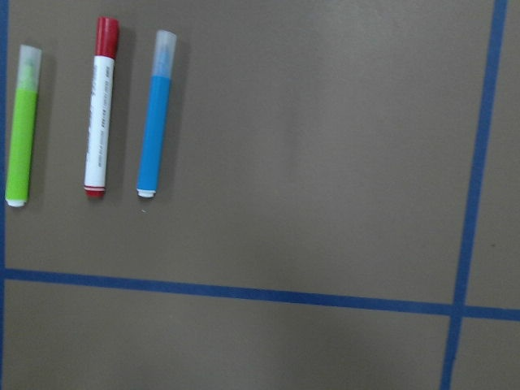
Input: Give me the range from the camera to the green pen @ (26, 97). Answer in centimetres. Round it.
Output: 31 cm.
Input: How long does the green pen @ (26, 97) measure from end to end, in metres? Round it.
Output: 0.14 m.
